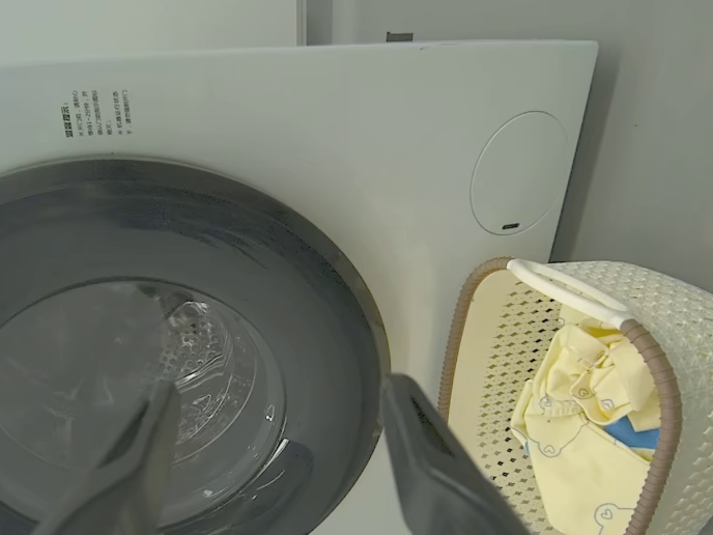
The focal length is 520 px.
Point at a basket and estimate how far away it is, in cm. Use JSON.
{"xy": [705, 345], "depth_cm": 33.9}
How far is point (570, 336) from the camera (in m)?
0.447
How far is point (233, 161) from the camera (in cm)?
39.8
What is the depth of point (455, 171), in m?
0.459
